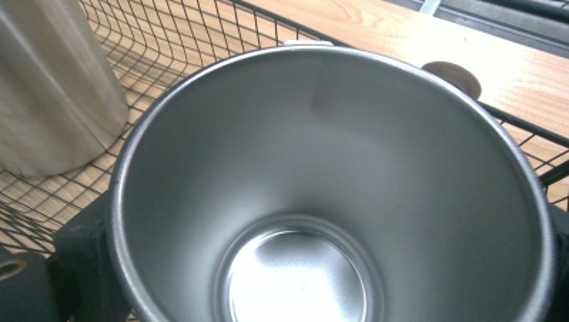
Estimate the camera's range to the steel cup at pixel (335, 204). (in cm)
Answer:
Approximately 12.6 cm.
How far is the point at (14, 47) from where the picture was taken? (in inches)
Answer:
Looks like 5.1 in.
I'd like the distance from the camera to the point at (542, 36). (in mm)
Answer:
Somewhere near 1445 mm.
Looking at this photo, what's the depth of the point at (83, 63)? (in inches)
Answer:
Approximately 6.4 in.
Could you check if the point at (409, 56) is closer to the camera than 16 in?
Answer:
Yes
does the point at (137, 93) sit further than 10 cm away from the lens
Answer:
Yes
